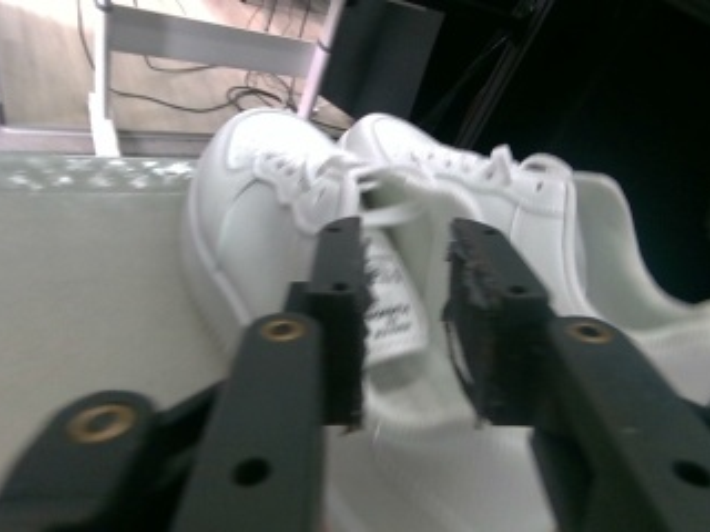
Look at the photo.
Q: Please identify which of the spot at (43,111) and the spot at (611,125) is nearest the camera.
A: The spot at (611,125), by the look of it.
Q: Can you tell how far the spot at (338,100) is from the camera?
A: 202 centimeters, roughly.
Q: What distance is the spot at (331,238) from the camera at?
A: 10 centimeters, roughly.
Q: How far back from the lens is the spot at (45,25)?
A: Looks like 197 centimeters.
Q: Check if the spot at (100,60) is closer to camera than the spot at (138,377). Write 1 for yes and 0 for no.
A: 0
Q: What distance separates the spot at (45,25) from the spot at (43,111)?
A: I get 64 centimeters.
Q: How far apart, point to point, are the spot at (138,377) and the spot at (338,100)?
A: Estimated: 195 centimeters.
Q: How far is the spot at (100,60) located from the spot at (331,238)?
A: About 173 centimeters, straight-line.
